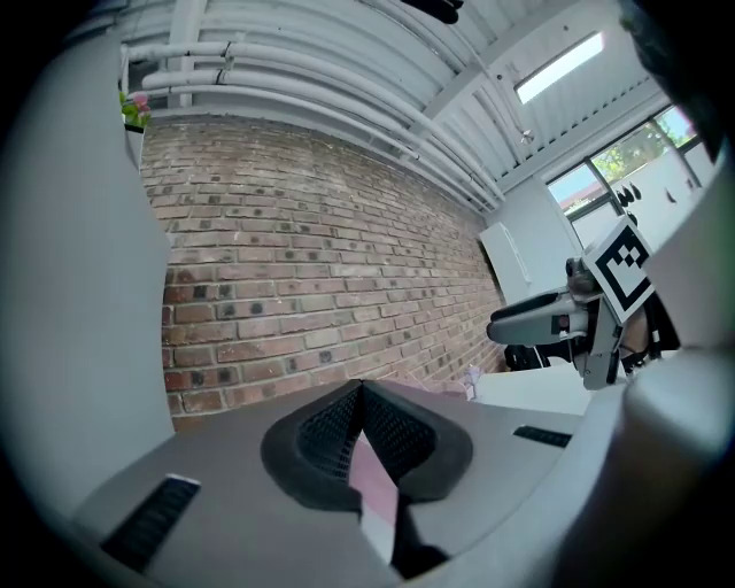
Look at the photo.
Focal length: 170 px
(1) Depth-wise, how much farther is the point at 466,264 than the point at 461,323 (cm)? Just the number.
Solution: 32.2
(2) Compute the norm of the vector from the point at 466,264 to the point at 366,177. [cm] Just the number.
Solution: 101.7
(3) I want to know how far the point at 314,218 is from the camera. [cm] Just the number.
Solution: 66.0
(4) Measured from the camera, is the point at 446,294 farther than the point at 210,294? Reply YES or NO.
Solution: YES
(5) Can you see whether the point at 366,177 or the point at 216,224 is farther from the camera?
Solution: point at 366,177
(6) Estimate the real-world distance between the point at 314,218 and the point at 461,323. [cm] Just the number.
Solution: 98.7
